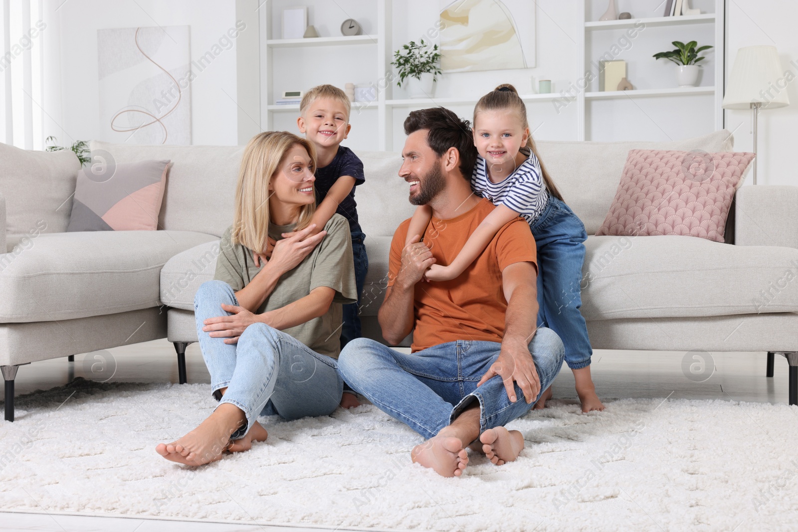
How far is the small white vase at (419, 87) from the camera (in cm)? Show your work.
Edge pixels: (407, 85), (433, 85)
Real span ≈ 17.5 cm
Span in the image = 433 - 407 = 26 px
Focal length ≈ 660 px
Depth = focal length * real span / span in the image = 660 * 17.5 / 26 = 444.2 cm
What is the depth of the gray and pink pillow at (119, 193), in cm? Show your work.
Edge pixels: (73, 196), (164, 194)
Real span ≈ 34.2 cm
Span in the image = sqrt((164 - 73)^2 + (196 - 194)^2) = 91 px
Depth = focal length * real span / span in the image = 660 * 34.2 / 91 = 248.0 cm
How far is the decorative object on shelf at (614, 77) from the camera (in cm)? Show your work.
Edge pixels: (612, 60), (612, 91)
Real span ≈ 19.8 cm
Span in the image = 91 - 60 = 31 px
Depth = focal length * real span / span in the image = 660 * 19.8 / 31 = 421.5 cm
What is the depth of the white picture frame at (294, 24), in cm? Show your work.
Edge pixels: (295, 7), (294, 38)
Real span ≈ 21.8 cm
Span in the image = sqrt((295 - 294)^2 + (38 - 7)^2) = 31 px
Depth = focal length * real span / span in the image = 660 * 21.8 / 31 = 464.1 cm
